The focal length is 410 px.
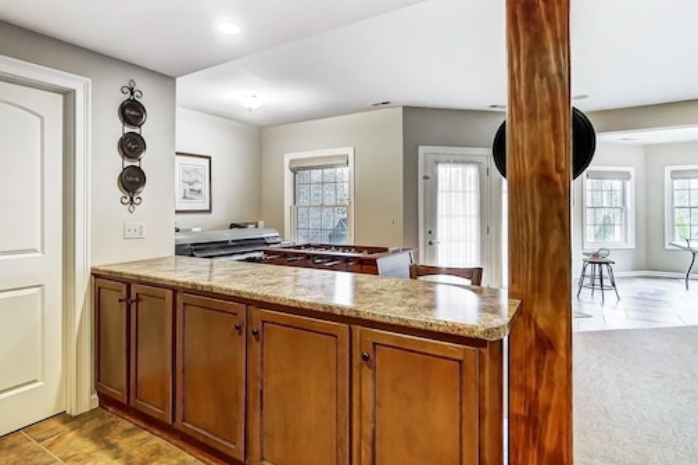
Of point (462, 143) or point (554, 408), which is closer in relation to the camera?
point (554, 408)

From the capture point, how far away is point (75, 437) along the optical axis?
7.18 feet

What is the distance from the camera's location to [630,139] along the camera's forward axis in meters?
7.55

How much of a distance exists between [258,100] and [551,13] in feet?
12.2

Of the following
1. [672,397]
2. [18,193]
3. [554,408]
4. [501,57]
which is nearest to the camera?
[554,408]

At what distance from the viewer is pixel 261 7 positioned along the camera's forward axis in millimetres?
2015

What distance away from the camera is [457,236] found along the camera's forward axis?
5612 millimetres

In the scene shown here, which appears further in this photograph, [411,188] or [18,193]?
[411,188]

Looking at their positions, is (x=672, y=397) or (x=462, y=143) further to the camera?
(x=462, y=143)

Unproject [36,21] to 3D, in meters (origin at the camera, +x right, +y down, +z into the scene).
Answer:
(-1.67, -1.13, 2.03)

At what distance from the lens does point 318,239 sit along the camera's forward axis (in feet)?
19.8

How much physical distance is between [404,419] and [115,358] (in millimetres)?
1822

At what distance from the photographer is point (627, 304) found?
5816mm

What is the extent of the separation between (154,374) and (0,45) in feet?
6.36

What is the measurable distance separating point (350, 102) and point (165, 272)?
3400mm

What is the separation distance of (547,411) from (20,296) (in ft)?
8.71

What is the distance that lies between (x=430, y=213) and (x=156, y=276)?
13.0 ft

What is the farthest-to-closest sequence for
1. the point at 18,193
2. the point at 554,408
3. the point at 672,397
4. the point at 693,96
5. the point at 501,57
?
the point at 693,96 → the point at 501,57 → the point at 672,397 → the point at 18,193 → the point at 554,408

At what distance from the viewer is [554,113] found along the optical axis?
1.52 m

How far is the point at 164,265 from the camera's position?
2.51 metres

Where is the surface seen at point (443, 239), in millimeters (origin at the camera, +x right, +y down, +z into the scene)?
(1231, 81, 5556)

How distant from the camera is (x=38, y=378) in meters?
2.30

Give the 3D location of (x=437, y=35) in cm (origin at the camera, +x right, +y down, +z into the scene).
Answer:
(66, -149, 309)
